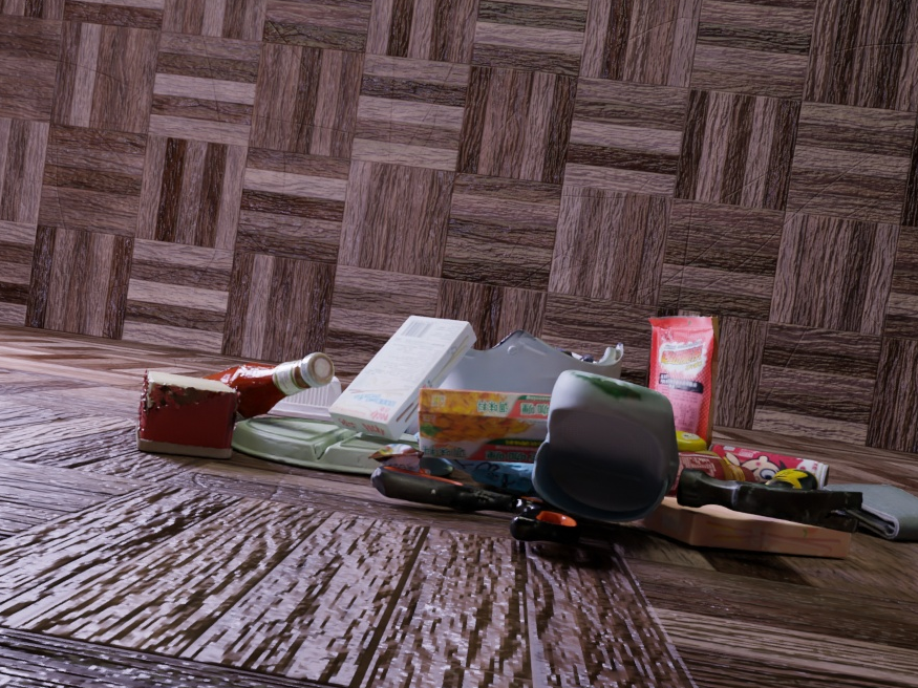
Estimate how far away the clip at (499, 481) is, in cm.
80.3
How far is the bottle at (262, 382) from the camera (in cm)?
101.0
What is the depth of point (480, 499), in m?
0.73
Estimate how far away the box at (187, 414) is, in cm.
91.9
